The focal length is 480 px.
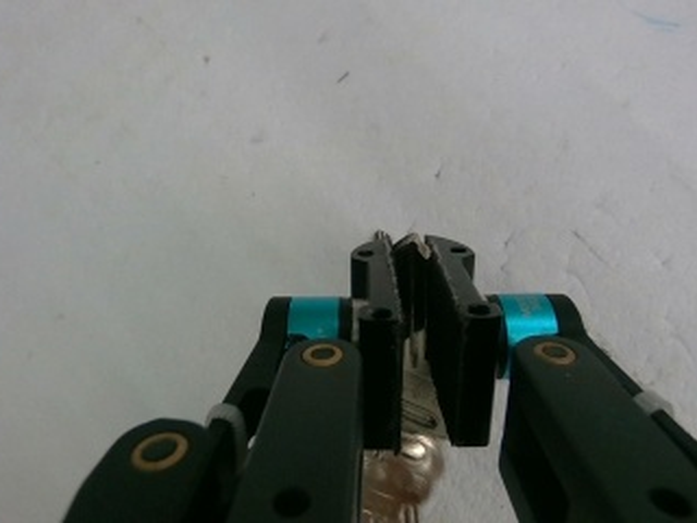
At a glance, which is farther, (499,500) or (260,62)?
(260,62)

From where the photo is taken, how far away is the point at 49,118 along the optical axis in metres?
0.155

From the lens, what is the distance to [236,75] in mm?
151

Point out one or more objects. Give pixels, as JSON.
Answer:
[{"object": "key", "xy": [399, 463]}]

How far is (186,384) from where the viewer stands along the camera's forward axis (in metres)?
0.140

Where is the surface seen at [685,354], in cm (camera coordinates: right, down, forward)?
(9.5, 2.6, 13.0)

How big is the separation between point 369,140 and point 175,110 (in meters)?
0.063

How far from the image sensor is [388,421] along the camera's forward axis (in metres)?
0.082

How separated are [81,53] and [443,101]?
11.9cm

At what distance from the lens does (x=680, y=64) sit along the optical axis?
0.462ft

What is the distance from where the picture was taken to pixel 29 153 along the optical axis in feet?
0.504

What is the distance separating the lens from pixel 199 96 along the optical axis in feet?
0.497

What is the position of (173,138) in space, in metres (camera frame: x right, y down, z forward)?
(-0.055, -0.039, 0.150)

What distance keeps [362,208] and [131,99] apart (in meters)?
0.083

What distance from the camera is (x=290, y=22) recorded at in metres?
0.152

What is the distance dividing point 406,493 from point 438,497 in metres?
0.012
